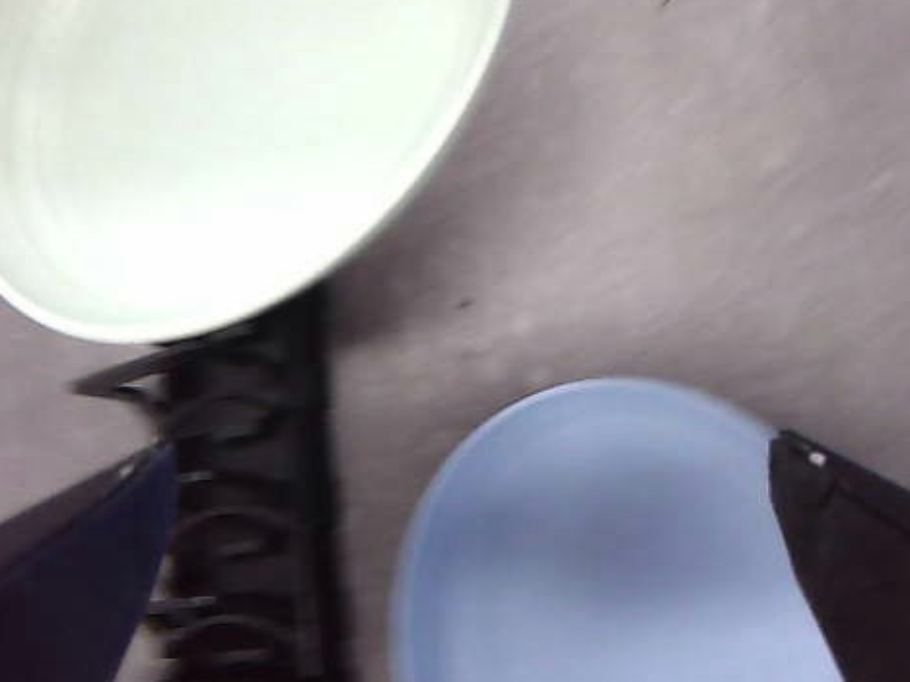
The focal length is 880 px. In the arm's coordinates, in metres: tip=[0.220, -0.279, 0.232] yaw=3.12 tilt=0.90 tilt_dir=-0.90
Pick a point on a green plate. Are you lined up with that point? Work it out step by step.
Green plate: at (228, 65)
Spot straight below the gripper: (886, 511)
Gap right in the picture ≈ -0.170 m
Gap up in the picture ≈ 0.161 m
Picture right, in the arm's axes = (cos(yaw), sin(yaw)) = (cos(3.12), sin(3.12)) = (-1.000, 0.022)
Picture up, in the arm's axes = (-sin(yaw), cos(yaw)) = (-0.022, -1.000)
Move = gap right · picture right + gap up · picture up = -0.170 · (-1.000, 0.022) + 0.161 · (-0.022, -1.000) = (0.166, -0.165) m
Goal = tip + move = (0.220, -0.279) + (0.166, -0.165) = (0.386, -0.444) m
Length of the move = √(0.166² + (-0.165)²) = 0.234 m
Lined up (within 0.02 m)? 0.234 ≥ 0.02, so no
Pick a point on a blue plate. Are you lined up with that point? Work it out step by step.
Blue plate: at (605, 570)
Spot straight below the gripper: (886, 511)
Gap right in the picture ≈ -0.105 m
Gap up in the picture ≈ -0.020 m
Picture right, in the arm's axes = (cos(yaw), sin(yaw)) = (cos(3.12), sin(3.12)) = (-1.000, 0.022)
Picture up, in the arm's axes = (-sin(yaw), cos(yaw)) = (-0.022, -1.000)
Move = gap right · picture right + gap up · picture up = -0.105 · (-1.000, 0.022) + (-0.020) · (-0.022, -1.000) = (0.105, 0.018) m
Goal = tip + move = (0.220, -0.279) + (0.105, 0.018) = (0.325, -0.261) m
Length of the move = √(0.105² + 0.018²) = 0.107 m
Lined up (within 0.02 m)? 0.107 ≥ 0.02, so no
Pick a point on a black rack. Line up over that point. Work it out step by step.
Black rack: at (236, 539)
Spot straight below the gripper: (886, 511)
Gap right in the picture ≈ -0.292 m
Gap up in the picture ≈ -0.006 m
Picture right, in the arm's axes = (cos(yaw), sin(yaw)) = (cos(3.12), sin(3.12)) = (-1.000, 0.022)
Picture up, in the arm's axes = (-sin(yaw), cos(yaw)) = (-0.022, -1.000)
Move = gap right · picture right + gap up · picture up = -0.292 · (-1.000, 0.022) + (-0.006) · (-0.022, -1.000) = (0.292, 0.000) m
Goal = tip + move = (0.220, -0.279) + (0.292, 0.000) = (0.512, -0.279) m
Length of the move = √(0.292² + 0.000²) = 0.292 m
Lined up before the move (within 0.02 m)? 0.292 ≥ 0.02, so no
